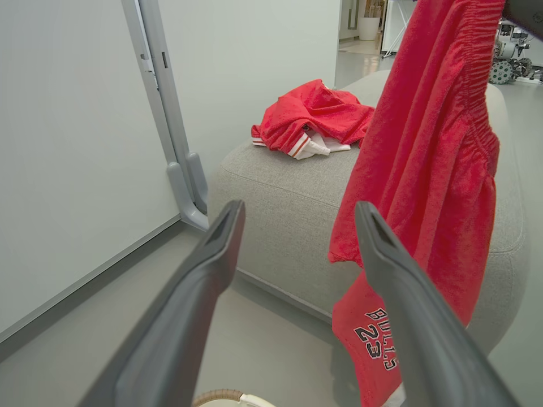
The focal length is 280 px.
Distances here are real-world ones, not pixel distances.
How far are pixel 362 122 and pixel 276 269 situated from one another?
12.73 inches

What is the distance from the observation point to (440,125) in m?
0.193

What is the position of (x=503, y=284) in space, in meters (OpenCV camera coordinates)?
(0.296, 0.103, 0.318)

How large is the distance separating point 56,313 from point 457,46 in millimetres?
910

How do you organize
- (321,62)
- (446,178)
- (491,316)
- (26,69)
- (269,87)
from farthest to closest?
(321,62) > (269,87) > (26,69) > (491,316) > (446,178)

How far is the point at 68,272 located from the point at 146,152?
0.339m

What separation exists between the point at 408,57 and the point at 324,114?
0.310 metres

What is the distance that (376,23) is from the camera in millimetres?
3884

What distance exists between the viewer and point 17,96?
0.494 m

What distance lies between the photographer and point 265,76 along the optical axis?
975mm

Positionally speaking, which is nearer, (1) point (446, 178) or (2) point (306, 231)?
(1) point (446, 178)

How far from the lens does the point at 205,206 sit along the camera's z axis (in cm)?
89.0

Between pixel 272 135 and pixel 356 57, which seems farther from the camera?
pixel 356 57

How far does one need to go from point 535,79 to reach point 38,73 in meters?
3.144

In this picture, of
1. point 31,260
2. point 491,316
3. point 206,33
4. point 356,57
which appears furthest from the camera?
point 356,57

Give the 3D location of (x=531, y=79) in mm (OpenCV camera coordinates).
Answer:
(2161, -1041, 2080)

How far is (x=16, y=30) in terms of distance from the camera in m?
0.462

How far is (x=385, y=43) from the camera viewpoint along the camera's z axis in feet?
11.210

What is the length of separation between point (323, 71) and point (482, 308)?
3.925 feet

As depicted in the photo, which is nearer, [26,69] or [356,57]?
[26,69]

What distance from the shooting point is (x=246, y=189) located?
0.512 m

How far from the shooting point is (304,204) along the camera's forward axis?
45.1 cm

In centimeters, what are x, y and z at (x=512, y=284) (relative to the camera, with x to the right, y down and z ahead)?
(31.0, 10.3, 31.8)
